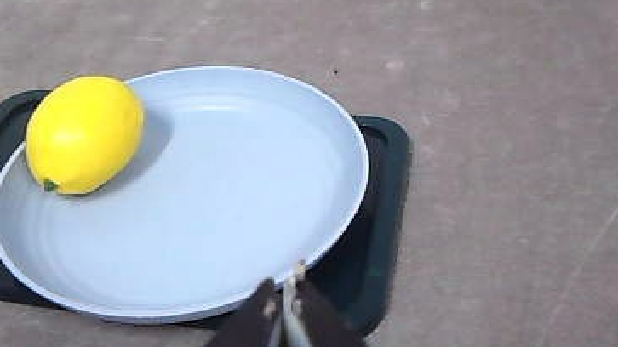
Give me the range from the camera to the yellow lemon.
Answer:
15.9 in
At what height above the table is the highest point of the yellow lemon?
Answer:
2.4 in
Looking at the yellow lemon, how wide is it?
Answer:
2.8 in
